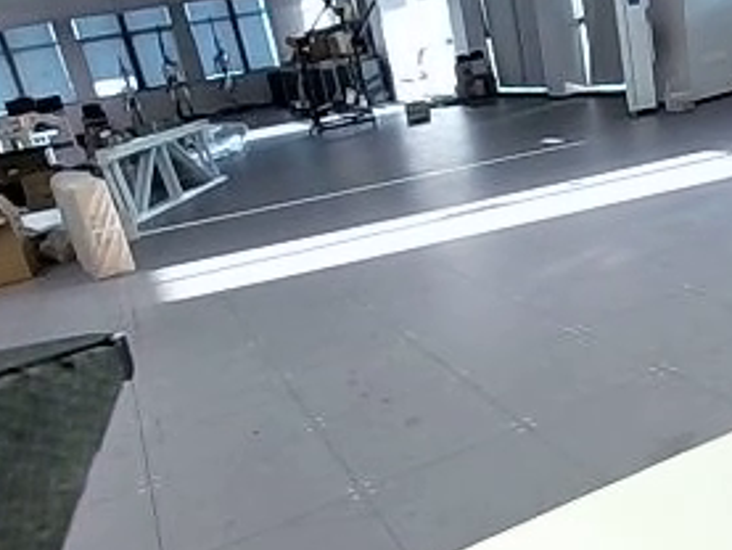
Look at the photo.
For this image, is the camera closer to the surface at (646, 548) or not, when compared with the surface at (22, 434)? Reply YES or NO. Answer: NO
For this image, is the camera closer to the surface at (19, 366) or not, when compared with the surface at (619, 511)? Reply YES or NO. Answer: YES
Could you estimate how far the surface at (9, 411) is from the camera? Answer in centimeters. No need to be exact. Leave out the unit. Answer: 8
